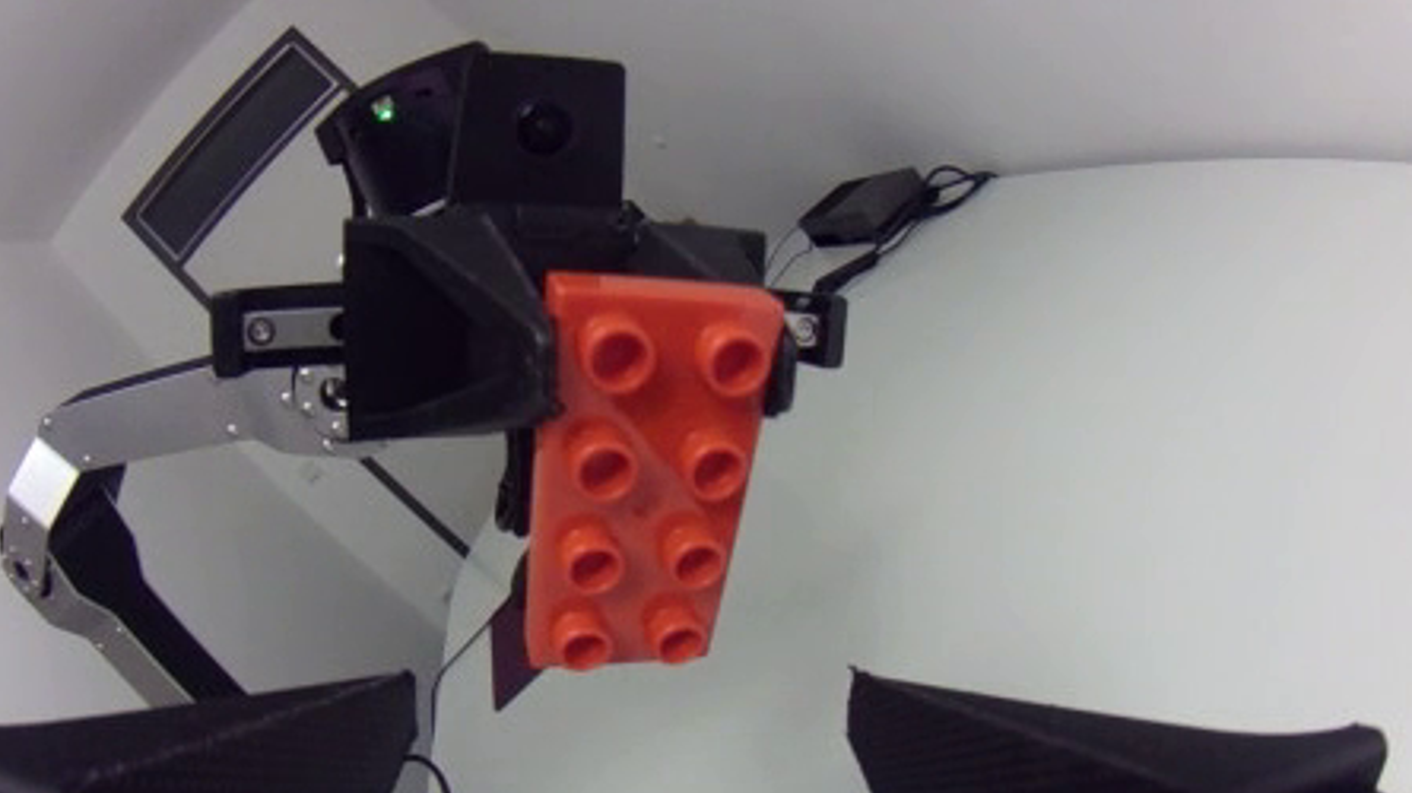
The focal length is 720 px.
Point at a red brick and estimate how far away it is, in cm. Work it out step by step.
Position in the image: (655, 480)
Edge pixels: (535, 468), (747, 484)
Size in pixels = sqrt((747 - 535)^2 + (484 - 468)^2) = 213 px
Real size: about 3.0 cm
Depth = focal length * real size / size in pixels = 720 * 3.0 / 213 = 10.1 cm
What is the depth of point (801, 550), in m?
0.54
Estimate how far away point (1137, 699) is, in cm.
25.3
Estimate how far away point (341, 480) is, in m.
2.66
